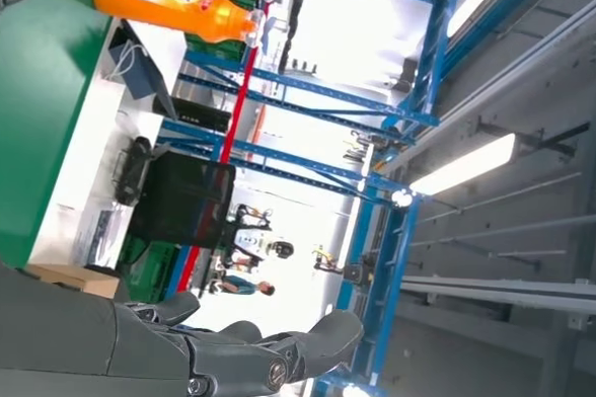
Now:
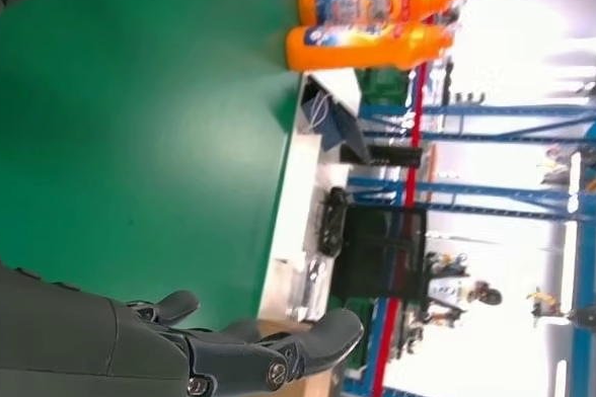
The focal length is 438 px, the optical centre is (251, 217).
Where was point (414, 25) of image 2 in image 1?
[221, 1]
